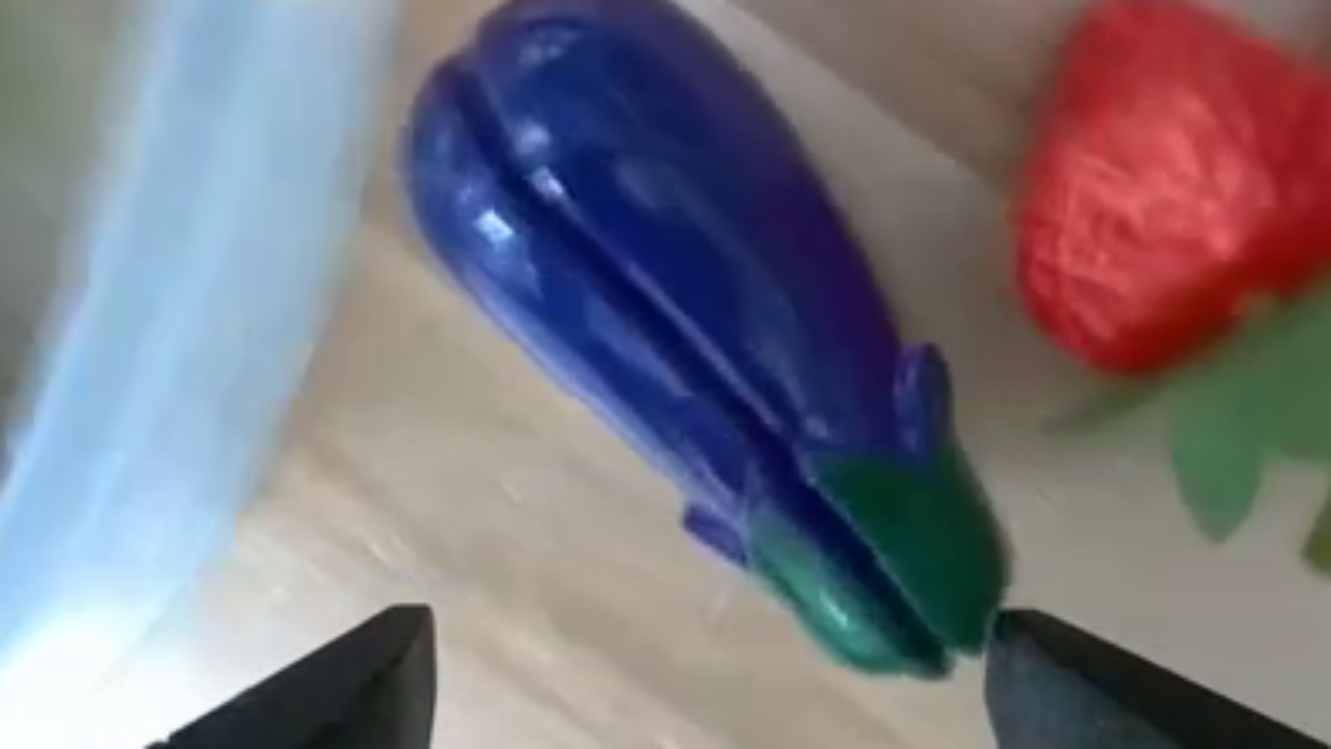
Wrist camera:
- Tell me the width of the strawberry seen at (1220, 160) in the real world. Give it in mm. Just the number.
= 25
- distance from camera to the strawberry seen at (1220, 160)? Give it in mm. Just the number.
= 83
